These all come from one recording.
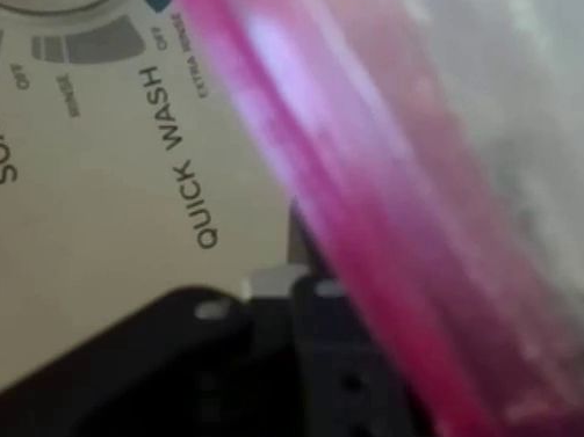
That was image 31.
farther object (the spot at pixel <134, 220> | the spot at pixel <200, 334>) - the spot at pixel <134, 220>
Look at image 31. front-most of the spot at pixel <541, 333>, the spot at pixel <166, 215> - the spot at pixel <541, 333>
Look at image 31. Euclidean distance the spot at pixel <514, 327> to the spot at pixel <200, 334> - 41 mm
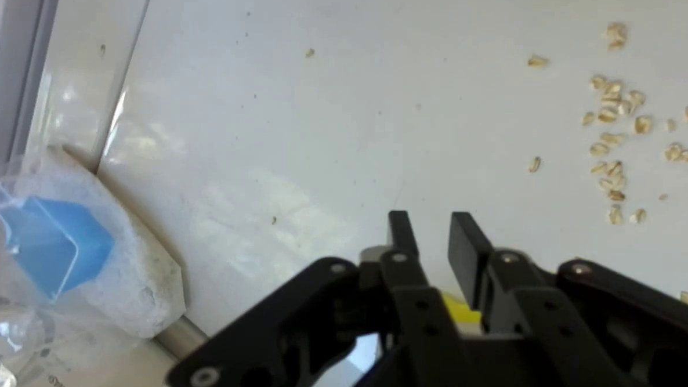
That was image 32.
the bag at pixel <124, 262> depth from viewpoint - 385 mm
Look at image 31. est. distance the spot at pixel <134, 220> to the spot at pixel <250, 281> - 31 mm
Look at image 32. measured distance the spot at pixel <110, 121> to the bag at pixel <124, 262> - 130 mm
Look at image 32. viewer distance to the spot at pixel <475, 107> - 266 mm
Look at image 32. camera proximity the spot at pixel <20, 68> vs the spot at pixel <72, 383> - the spot at pixel <72, 383>
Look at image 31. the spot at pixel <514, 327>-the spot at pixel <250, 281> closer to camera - the spot at pixel <514, 327>
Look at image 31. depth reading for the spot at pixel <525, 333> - 94 mm
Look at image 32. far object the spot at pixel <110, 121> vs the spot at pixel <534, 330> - the spot at pixel <110, 121>
